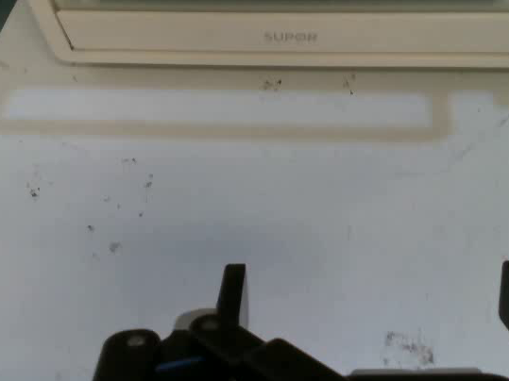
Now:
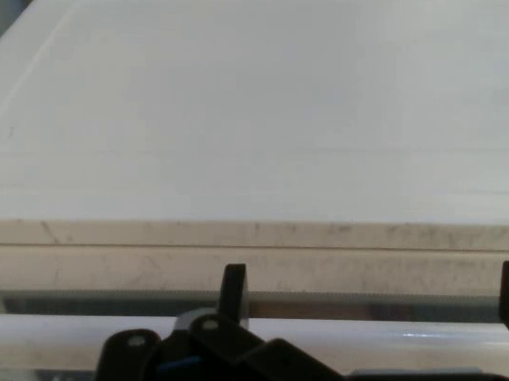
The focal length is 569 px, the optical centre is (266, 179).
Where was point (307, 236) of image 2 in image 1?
out of view
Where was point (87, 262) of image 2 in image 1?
out of view
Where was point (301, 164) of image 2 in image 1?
out of view
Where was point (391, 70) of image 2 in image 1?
out of view
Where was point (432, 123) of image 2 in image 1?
out of view
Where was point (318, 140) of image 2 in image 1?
out of view
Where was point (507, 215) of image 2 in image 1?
out of view
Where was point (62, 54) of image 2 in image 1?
out of view
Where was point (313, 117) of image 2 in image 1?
out of view
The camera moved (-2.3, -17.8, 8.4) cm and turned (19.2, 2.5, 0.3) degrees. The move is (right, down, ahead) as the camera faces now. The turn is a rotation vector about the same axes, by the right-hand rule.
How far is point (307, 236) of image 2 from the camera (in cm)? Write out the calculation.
Same point in image 1: out of view, so can't triangulate
Estimated depth ≈ 26.8 cm
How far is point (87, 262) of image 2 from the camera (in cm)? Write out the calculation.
Same point in image 1: out of view, so can't triangulate
Estimated depth ≈ 28.1 cm
